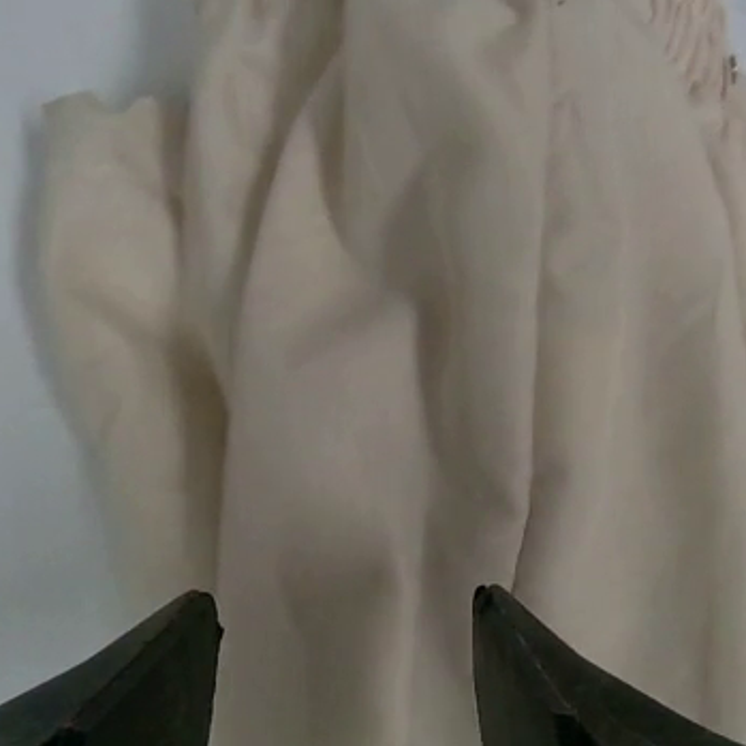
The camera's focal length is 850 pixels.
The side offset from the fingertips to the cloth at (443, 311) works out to 0.8 inches right.
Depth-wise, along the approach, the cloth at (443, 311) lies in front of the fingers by 2.3 inches.
